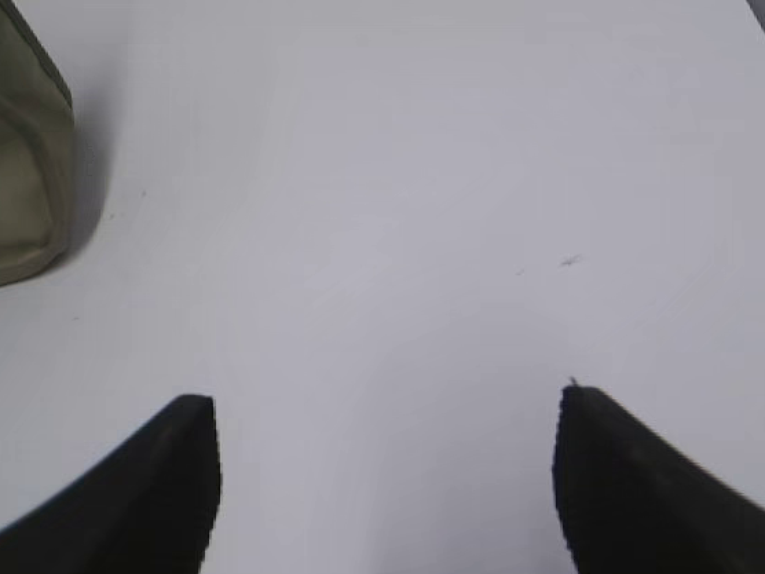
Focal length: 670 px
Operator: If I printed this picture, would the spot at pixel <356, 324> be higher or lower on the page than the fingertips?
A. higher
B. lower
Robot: A.
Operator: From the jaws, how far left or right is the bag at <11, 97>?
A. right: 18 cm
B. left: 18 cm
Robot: B.
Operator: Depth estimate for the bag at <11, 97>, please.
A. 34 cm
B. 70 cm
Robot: A.
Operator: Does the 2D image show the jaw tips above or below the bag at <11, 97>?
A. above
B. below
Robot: B.
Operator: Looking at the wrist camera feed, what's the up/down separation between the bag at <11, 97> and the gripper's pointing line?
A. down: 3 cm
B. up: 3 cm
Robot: B.
